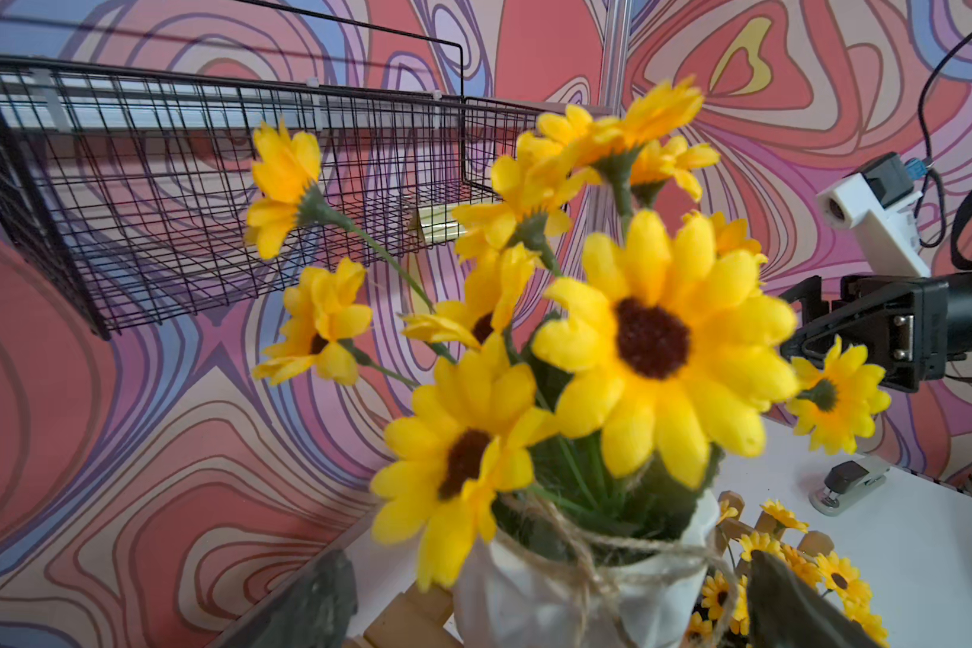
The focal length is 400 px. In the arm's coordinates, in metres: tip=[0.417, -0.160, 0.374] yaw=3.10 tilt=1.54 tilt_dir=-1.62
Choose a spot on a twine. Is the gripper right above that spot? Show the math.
Twine: at (587, 572)
Spot straight below the gripper: (543, 577)
Offset right in the image ~ 0.010 m
Offset up in the image ~ -0.001 m
Image right, in the arm's axes = (cos(yaw), sin(yaw)) = (cos(3.10), sin(3.10)) = (-0.999, 0.042)
Image up, in the arm's axes = (-sin(yaw), cos(yaw)) = (-0.042, -0.999)
Move = offset right * image right + offset up * image up = 0.010 * (-0.999, 0.042) + (-0.001) * (-0.042, -0.999) = (-0.010, 0.001) m
Goal = tip + move = (0.417, -0.160) + (-0.010, 0.001) = (0.407, -0.159) m
Distance to move = sqrt((-0.010)**2 + 0.001**2) = 0.010 m
Lined up (within 0.02 m)? 0.010 < 0.02, so yes
